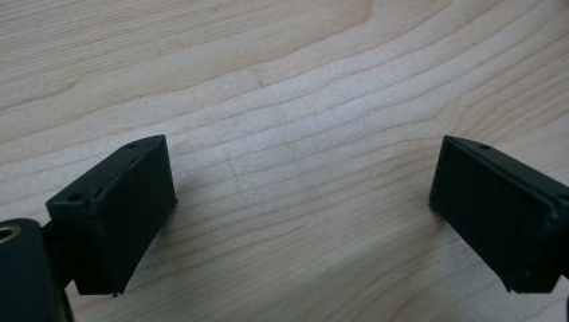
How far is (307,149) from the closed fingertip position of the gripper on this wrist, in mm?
5

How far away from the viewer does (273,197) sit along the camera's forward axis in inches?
4.06

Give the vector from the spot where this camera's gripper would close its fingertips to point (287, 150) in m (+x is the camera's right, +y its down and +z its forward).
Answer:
(-0.004, 0.001, 0.002)

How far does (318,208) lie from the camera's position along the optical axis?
10.2cm

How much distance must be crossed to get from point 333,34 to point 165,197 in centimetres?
10.1

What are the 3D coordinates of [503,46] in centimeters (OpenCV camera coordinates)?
(10.1, -5.3, 13.3)

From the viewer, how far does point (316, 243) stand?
0.097 meters

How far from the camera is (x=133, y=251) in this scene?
0.237 ft

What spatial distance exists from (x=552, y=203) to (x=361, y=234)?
2.06 inches

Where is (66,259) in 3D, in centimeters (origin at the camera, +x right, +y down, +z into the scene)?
(-4.7, 2.1, 6.2)

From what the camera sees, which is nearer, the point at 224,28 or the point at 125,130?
the point at 125,130

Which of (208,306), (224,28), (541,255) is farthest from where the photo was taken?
(224,28)

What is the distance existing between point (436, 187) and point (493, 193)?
21mm

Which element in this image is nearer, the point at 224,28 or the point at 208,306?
the point at 208,306

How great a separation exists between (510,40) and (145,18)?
0.556 feet

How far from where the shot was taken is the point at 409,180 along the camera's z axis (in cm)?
10.7

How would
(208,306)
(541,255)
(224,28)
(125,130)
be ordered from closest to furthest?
(541,255) → (208,306) → (125,130) → (224,28)

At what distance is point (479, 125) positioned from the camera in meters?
0.116

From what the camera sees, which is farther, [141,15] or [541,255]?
[141,15]

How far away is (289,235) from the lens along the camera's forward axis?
0.322 feet

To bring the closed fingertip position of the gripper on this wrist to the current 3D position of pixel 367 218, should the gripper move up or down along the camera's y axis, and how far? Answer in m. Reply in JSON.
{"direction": "down", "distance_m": 0.024}

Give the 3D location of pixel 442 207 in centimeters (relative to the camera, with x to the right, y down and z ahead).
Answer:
(5.1, 1.5, 9.4)

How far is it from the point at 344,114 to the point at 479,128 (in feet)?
0.179

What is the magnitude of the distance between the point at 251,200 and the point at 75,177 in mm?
64

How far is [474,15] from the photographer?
5.50 inches

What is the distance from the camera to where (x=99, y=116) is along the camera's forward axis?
4.48 inches

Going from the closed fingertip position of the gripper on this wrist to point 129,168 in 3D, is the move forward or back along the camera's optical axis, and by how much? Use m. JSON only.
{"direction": "back", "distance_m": 0.037}
